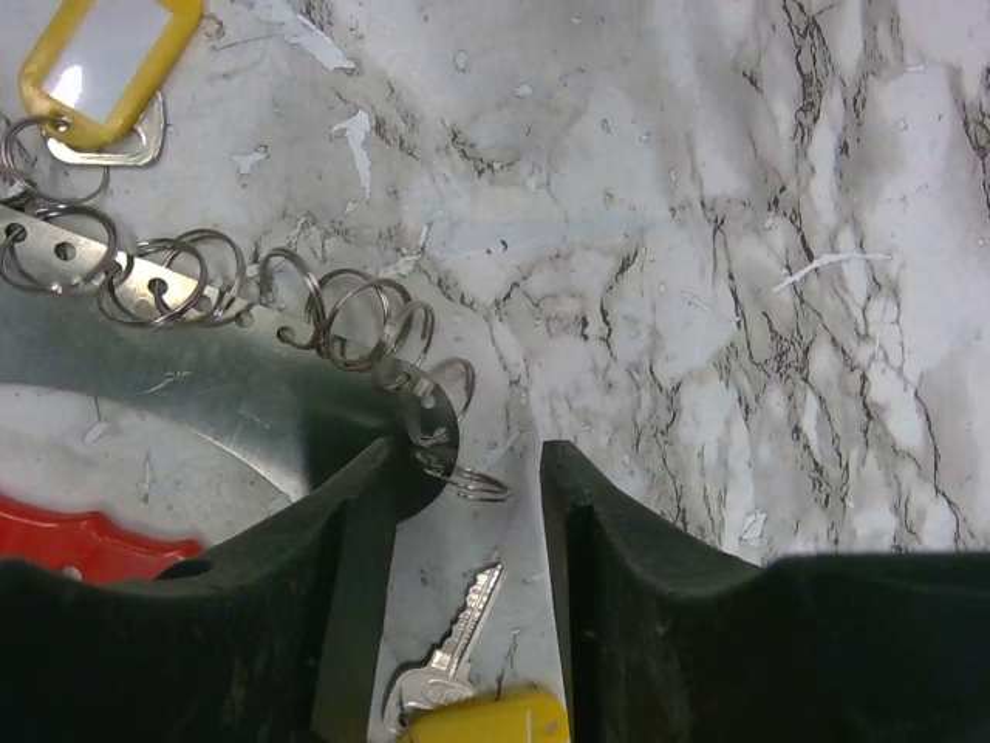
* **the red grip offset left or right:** 0.093 m left
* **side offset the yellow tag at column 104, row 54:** 0.079 m left
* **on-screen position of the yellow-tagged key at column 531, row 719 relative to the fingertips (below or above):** below
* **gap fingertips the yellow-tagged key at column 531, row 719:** 0.083 m
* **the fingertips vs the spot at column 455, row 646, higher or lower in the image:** higher
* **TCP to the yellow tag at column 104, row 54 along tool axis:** 0.059 m
